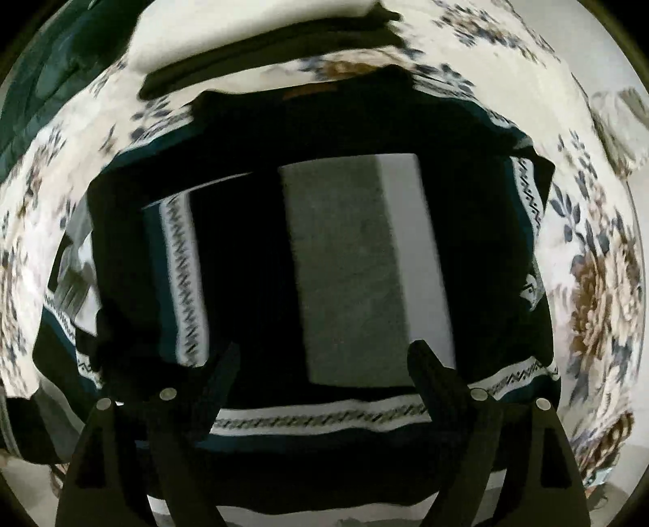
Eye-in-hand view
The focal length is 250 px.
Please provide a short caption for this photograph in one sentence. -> A dark garment with grey and white stripes lies on a floral fabric in front of two black gripper jaws.
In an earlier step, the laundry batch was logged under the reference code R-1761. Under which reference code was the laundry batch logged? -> The laundry batch was logged under the reference code R-1761.
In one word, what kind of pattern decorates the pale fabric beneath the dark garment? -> Floral
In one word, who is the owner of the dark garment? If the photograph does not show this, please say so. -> Unknown
Hey, which is nearer the camera, the spot at (304,185) or the spot at (347,59)? -> The spot at (304,185).
So how far away from us is the dark striped garment at (252,259) in this picture? -> 16.7cm.
